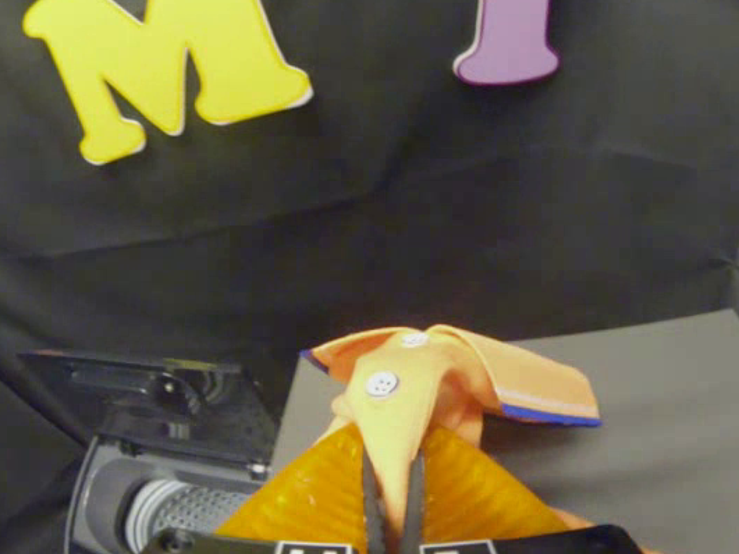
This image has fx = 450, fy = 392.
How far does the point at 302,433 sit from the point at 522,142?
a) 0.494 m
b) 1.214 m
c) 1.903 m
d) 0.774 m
a
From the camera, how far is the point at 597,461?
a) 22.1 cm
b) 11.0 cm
a
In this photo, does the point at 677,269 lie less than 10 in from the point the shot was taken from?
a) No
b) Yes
a
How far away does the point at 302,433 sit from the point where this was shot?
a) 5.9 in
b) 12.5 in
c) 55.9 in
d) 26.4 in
b
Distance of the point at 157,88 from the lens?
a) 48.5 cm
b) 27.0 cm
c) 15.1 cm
a
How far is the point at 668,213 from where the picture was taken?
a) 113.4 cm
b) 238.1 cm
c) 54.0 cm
c
